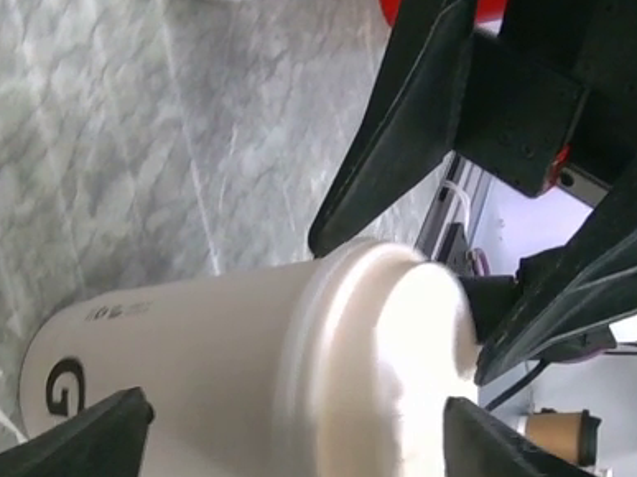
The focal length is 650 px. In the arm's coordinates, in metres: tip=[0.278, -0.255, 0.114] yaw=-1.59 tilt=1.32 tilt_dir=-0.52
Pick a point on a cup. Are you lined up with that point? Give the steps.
Cup: at (237, 412)
Going straight down, the gripper lands at: (291, 407)
Error right in the image ≈ -0.005 m
Error up in the image ≈ -0.001 m
Image right, in the arm's axes = (cos(yaw), sin(yaw)) = (cos(-1.59), sin(-1.59)) = (-0.019, -1.000)
Image up, in the arm's axes = (-sin(yaw), cos(yaw)) = (1.000, -0.019)
Move = error right × image right + error up × image up = -0.005 × (-0.019, -1.000) + (-0.001) × (1.000, -0.019) = (-0.001, 0.005) m
Target = tip + move = (0.278, -0.255) + (-0.001, 0.005) = (0.277, -0.250) m
Distance to move = √((-0.001)² + 0.005²) = 0.005 m
Lined up (within 0.02 m)? 0.005 < 0.02, so yes
